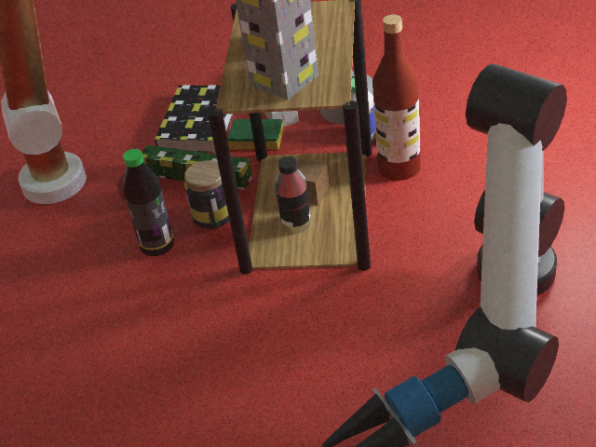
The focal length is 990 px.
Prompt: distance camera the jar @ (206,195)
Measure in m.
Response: 1.64

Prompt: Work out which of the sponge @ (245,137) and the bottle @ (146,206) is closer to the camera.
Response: bottle

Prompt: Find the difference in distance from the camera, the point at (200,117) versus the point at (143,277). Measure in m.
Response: 0.27

